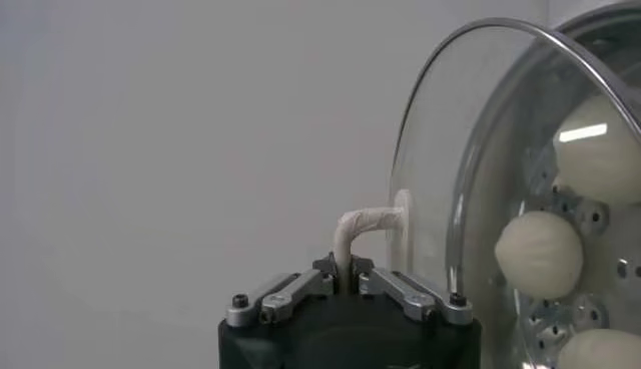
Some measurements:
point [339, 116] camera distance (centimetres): 54.4
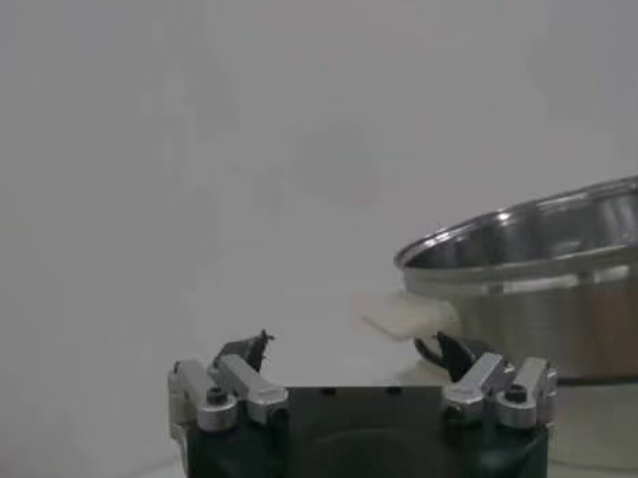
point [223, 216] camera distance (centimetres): 60.5
